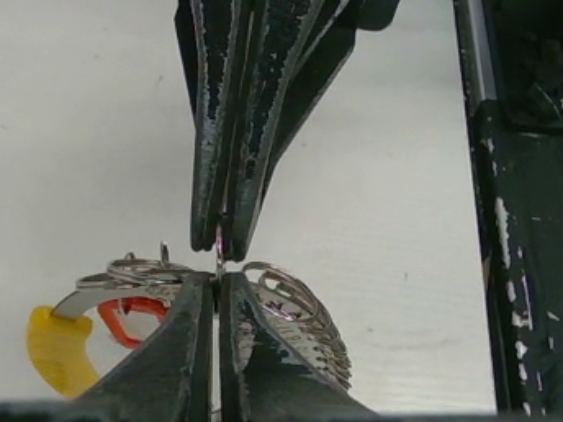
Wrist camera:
Q: camera to point [380, 219] distance pls
Use meters.
A: 0.388 m
Q: is point [442, 41] further away than 0.2 m from cam
(yes/no)
A: Yes
Q: Between point [229, 23] and point [270, 383], which is further from where the shot was taken?
A: Point [229, 23]
Q: Identify whichever of point [41, 46] and point [439, 265] lies farther from the camera.
A: Point [41, 46]
